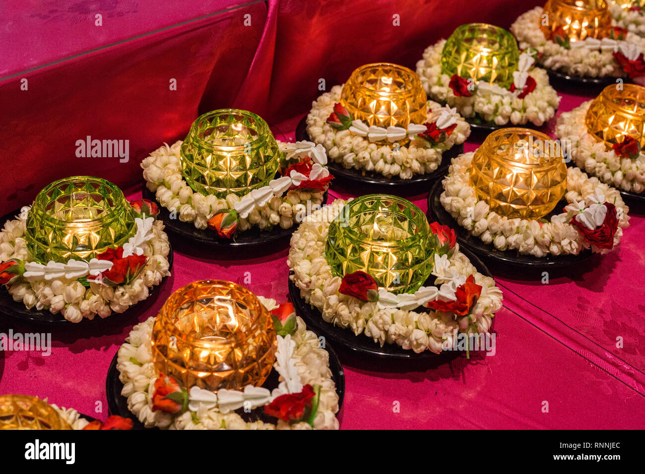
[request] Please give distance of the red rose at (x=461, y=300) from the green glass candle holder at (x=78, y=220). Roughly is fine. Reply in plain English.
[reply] My estimate is 0.33m.
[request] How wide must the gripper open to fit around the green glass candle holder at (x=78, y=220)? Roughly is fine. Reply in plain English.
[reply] Around 0.09m across.
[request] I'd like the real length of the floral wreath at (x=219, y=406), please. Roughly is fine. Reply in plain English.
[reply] Looks like 0.16m.
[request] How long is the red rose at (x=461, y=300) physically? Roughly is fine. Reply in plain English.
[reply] around 0.04m
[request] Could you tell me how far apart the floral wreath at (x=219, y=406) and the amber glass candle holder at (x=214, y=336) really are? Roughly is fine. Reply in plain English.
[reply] approx 0.06m
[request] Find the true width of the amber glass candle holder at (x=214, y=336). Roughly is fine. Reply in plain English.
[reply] 0.10m or so.
